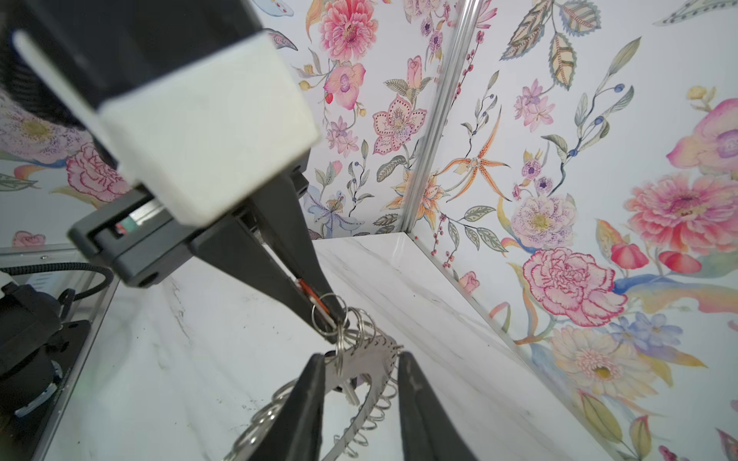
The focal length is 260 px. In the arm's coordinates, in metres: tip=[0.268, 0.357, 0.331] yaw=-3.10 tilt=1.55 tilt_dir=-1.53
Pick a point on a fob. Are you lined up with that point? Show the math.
Fob: pixel (309, 292)
Going straight down, the gripper lands: below the picture
Gap right in the picture ≈ -0.023 m
Gap up in the picture ≈ 0.034 m
Picture right, in the arm's axes = (cos(yaw), sin(yaw)) = (cos(-3.10), sin(-3.10)) = (-0.999, -0.042)
Picture up, in the arm's axes = (-sin(yaw), cos(yaw)) = (0.042, -0.999)
Move = gap right × picture right + gap up × picture up = -0.023 × (-0.999, -0.042) + 0.034 × (0.042, -0.999) = (0.024, -0.033) m
Target = tip + move = (0.268, 0.357) + (0.024, -0.033) = (0.292, 0.324) m
Length of the move = √(0.024² + (-0.033)²) = 0.041 m
Lined up (within 0.02 m)? 0.041 ≥ 0.02, so no
